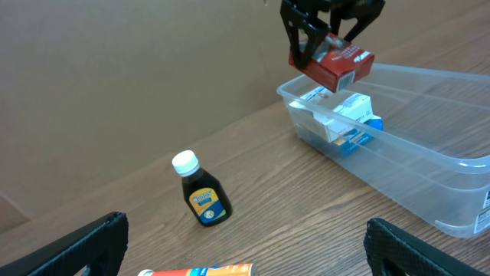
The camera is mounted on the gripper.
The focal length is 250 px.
End to end, the bottle near (204, 195) spans about 11.3 centimeters.
In the real scene, the red box near (344, 65) and the container near (423, 162) are separated by 15.0 centimeters, point to point.
The breadth of the bottle near (204, 195) is about 4.8 centimeters.
Edge to edge, the red box spans 4.9 centimeters.
